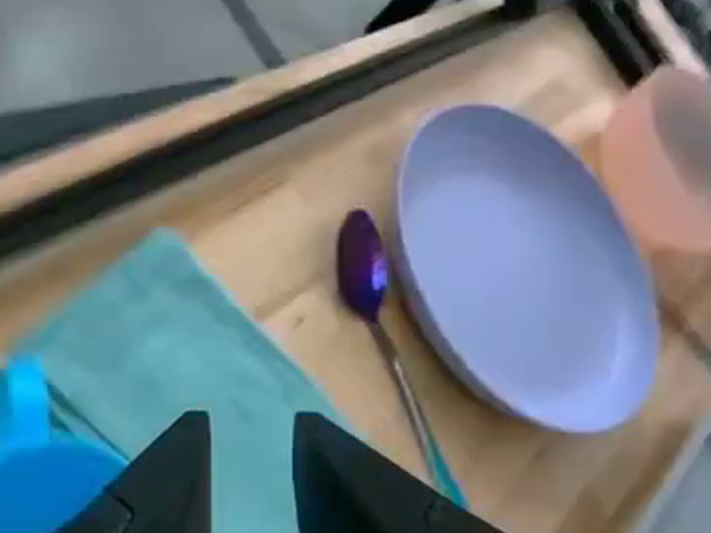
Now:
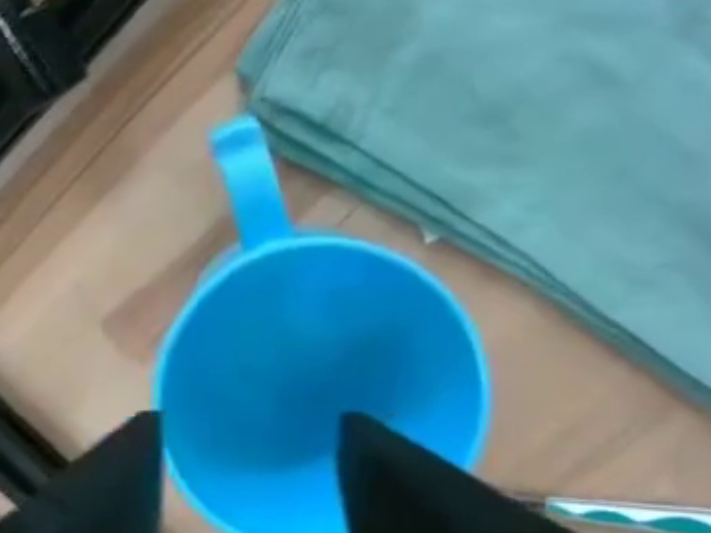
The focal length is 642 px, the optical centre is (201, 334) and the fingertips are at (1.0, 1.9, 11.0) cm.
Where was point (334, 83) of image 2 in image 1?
[80, 376]
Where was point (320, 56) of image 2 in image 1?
[74, 355]
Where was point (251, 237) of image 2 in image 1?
[19, 434]
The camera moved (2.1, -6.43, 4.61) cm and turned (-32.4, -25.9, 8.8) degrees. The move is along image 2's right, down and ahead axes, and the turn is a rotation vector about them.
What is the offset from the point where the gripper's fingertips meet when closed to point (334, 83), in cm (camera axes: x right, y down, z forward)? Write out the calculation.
In image 1: (80, 376)
Lens distortion: small
Without the rotation = (80, 376) rotated by (32.4, 25.9, -8.8) degrees = (364, -29)
Disparity in y = -29 - 83 = -112 px
Pixels from centre = -29 - 334 = -363 px
Depth = (focal length * move down - pixels from centre * move ahead) / disparity = (642 * (-6.43) - (-363) * 4.61) / (-112) = (-4128.06 - (-1673.43)) / (-112) = -2454.63 / (-112) = 21.9 cm
Right of the camera = (x - centre x) * depth / focal length = (334 - 201) * 21.9 / 642 = 4.5 cm
Down from the camera = (y - centre y) * depth / focal length = (83 - 334) * 21.9 / 642 = -8.6 cm
Offset = (right, down, depth) - fingertips = (4.5, -8.6, 21.9) - (1.0, 1.9, 11.0) = (3.5, -10.5, 10.9) cm
Between the fingers? no
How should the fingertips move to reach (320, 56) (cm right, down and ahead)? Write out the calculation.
In image 1: (74, 355)
Lens distortion: small
Without the rotation = (74, 355) rotated by (32.4, 25.9, -8.8) degrees = (353, -55)
Disparity in y = -55 - 56 = -111 px
Pixels from centre = -55 - 334 = -389 px
Depth = (focal length * move down - pixels from centre * move ahead) / disparity = (642 * (-6.43) - (-389) * 4.61) / (-111) = (-4128.06 - (-1793.29)) / (-111) = -2334.77 / (-111) = 21.0 cm
Right of the camera = (x - centre x) * depth / focal length = (320 - 201) * 21.0 / 642 = 3.9 cm
Down from the camera = (y - centre y) * depth / focal length = (56 - 334) * 21.0 / 642 = -9.1 cm
Offset = (right, down, depth) - fingertips = (3.9, -9.1, 21.0) - (1.0, 1.9, 11.0) = (2.9, -11.0, 10.0) cm
Between the fingers? no
